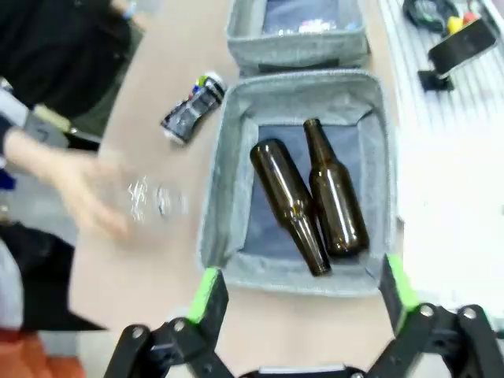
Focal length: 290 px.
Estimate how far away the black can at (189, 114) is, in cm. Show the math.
Actual size ≈ 13.1 cm
Edges: (169, 137), (221, 80)
Size in pixels = √((221 - 169)² + (137 - 80)²) = 77 px
Depth = focal length · actual size / size in pixels = 290 · 13.1 / 77 = 49.3 cm
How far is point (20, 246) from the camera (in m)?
0.580
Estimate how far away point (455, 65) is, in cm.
41.4
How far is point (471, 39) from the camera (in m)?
0.375
